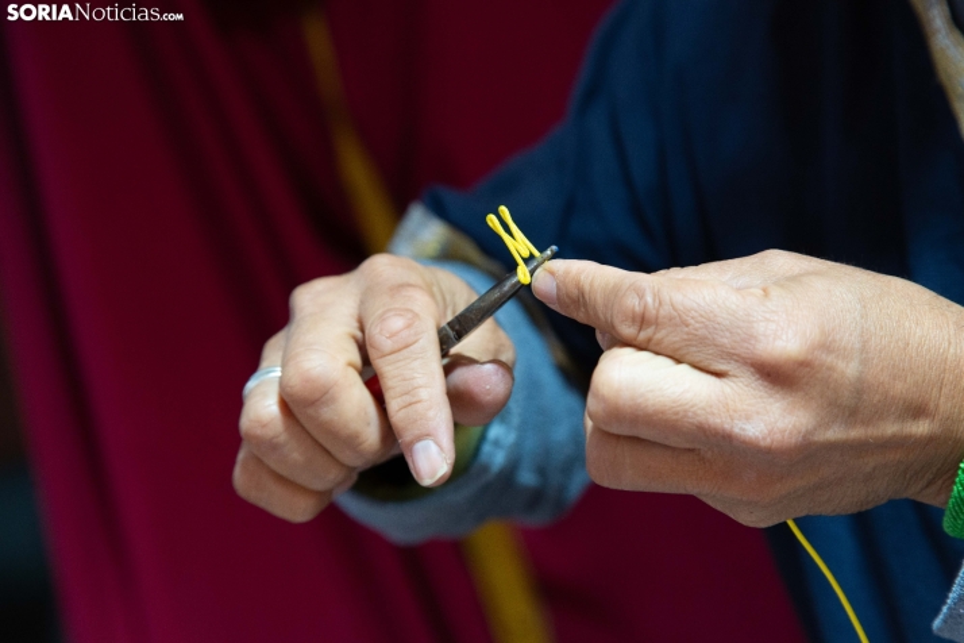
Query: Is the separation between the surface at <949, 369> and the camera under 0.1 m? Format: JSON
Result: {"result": false}
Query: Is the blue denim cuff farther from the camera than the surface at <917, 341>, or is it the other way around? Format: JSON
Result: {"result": "blue denim cuff"}
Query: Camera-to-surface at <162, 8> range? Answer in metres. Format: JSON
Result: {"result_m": 0.407}
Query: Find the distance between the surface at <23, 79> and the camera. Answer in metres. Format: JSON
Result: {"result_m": 0.391}
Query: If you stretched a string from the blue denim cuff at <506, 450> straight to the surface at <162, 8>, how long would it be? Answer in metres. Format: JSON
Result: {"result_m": 0.223}
